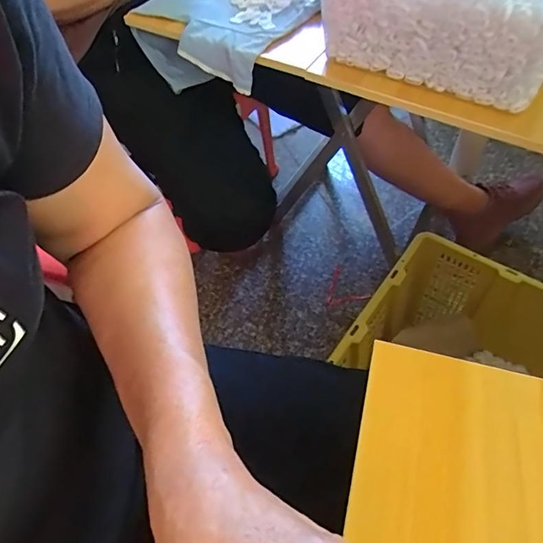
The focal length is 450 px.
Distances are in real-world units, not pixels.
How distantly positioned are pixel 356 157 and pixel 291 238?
0.301m

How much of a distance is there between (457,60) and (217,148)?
0.375 metres

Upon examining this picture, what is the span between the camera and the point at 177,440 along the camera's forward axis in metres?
0.213

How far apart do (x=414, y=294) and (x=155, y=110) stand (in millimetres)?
555

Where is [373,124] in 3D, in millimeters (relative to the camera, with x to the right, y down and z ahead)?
(216, -311, 922)

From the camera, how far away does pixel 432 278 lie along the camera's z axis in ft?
2.626

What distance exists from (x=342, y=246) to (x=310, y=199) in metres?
0.168

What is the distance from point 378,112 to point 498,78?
1.492 ft

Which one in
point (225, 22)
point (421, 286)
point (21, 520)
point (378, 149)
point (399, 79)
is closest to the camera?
point (21, 520)

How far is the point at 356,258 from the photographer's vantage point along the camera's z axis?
1021 mm

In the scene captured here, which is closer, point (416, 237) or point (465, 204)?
point (416, 237)

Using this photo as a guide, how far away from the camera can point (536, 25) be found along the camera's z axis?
0.400 metres

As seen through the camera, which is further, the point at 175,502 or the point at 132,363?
the point at 132,363

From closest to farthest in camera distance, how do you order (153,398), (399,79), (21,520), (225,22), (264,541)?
(264,541)
(153,398)
(21,520)
(399,79)
(225,22)

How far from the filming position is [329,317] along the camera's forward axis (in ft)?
3.087

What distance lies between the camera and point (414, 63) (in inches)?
19.06

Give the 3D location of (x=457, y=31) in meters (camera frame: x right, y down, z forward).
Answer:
(0.193, -0.248, 0.437)

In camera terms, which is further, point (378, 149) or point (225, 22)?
point (378, 149)

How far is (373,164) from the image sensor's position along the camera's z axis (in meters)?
1.000

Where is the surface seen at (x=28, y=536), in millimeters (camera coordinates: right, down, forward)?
(-146, 158, 300)

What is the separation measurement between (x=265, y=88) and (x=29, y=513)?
0.731m

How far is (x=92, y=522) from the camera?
1.115 ft

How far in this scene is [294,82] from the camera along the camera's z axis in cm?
73.2
